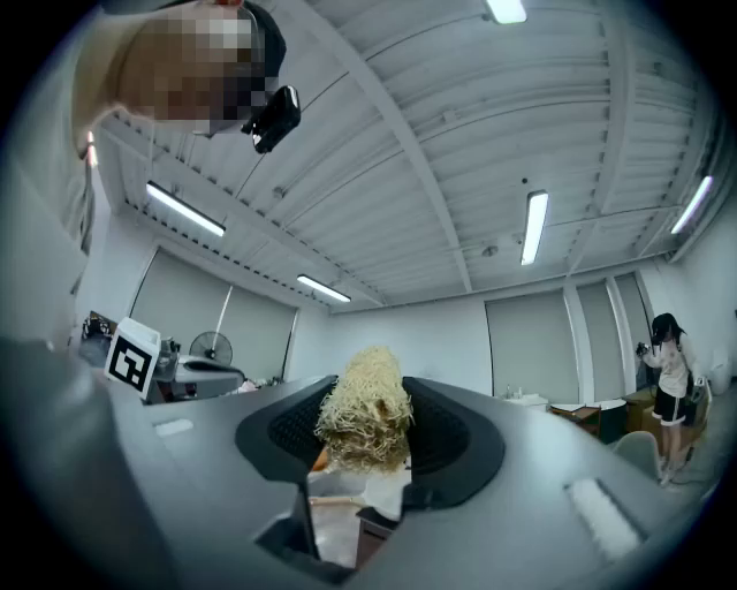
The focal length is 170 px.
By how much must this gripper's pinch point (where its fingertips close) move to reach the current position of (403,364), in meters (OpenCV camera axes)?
(0.636, 1.422, 3.196)

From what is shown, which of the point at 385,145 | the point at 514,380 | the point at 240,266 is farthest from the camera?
the point at 240,266

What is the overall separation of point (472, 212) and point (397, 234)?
887 millimetres

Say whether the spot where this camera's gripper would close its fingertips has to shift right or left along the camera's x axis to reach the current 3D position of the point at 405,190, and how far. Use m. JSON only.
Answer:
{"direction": "right", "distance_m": 0.322}

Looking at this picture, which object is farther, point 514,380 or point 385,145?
point 514,380

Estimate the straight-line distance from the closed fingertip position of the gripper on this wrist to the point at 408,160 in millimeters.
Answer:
1590

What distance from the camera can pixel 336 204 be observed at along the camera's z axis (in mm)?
1693

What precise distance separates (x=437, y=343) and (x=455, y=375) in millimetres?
656

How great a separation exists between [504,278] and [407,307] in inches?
78.87

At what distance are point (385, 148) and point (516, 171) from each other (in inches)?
45.33

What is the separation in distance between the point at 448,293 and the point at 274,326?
388.4 centimetres

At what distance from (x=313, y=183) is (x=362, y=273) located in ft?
5.822

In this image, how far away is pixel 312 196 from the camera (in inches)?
62.66

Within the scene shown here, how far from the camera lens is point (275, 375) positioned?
3.547 metres

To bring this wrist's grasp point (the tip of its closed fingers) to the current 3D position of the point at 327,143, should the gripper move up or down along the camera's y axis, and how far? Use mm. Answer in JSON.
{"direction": "up", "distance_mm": 1212}

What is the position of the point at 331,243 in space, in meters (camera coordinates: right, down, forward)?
(-0.573, -0.663, 2.327)

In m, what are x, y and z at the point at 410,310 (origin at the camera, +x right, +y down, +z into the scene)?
(0.819, 0.411, 3.651)

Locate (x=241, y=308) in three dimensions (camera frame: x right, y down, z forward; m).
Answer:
(-2.804, 0.362, 3.191)

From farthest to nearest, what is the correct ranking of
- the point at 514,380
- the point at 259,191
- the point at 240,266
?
the point at 240,266, the point at 514,380, the point at 259,191

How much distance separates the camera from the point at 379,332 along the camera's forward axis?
3.884m

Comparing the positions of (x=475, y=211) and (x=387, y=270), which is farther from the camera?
(x=387, y=270)

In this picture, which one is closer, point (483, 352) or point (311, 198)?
point (311, 198)

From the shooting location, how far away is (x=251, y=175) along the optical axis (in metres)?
1.322

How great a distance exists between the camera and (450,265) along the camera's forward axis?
2547mm

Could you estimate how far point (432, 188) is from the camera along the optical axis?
128.3 centimetres

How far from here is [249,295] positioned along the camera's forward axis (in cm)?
337.5

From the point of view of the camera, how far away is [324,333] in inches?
183.30
